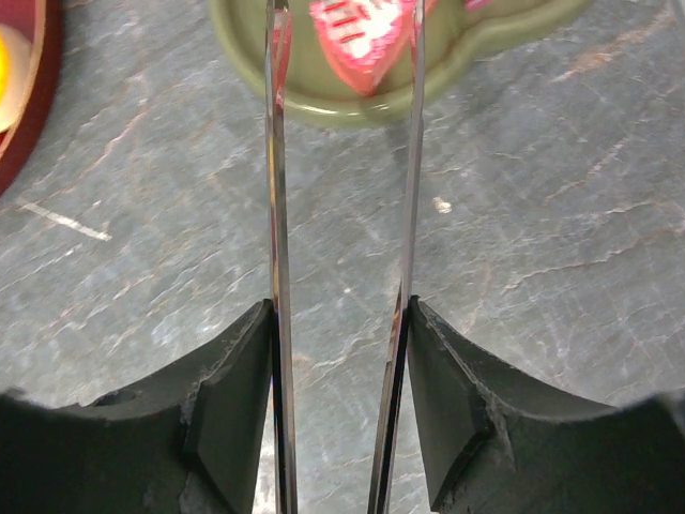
<question>Judge whether the spot at pixel (x=43, y=118) lies more than 70 cm away from the camera. Answer in JSON.</question>
<answer>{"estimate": false}</answer>
<question>How far away does the spot at pixel (x=588, y=20) sit from the point where this was shot in cm? Round it. Answer in JSON.</question>
<answer>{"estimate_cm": 25}</answer>
<question>Which is closest to the camera between the spot at pixel (x=258, y=72) and the spot at pixel (x=491, y=416)? Answer in JSON.</question>
<answer>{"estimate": "spot at pixel (x=491, y=416)"}</answer>
<question>How far does the spot at pixel (x=561, y=319) lie from the point of view of this shot in cm? Round it. Answer in JSON.</question>
<answer>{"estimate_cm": 25}</answer>
<question>What is the depth value of the spot at pixel (x=497, y=109) in cm? Round it. Answer in JSON.</question>
<answer>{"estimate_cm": 26}</answer>
<question>From where this photo was taken, how far away is the spot at pixel (x=9, y=140) in cm? Round it. Answer in JSON.</question>
<answer>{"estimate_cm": 26}</answer>
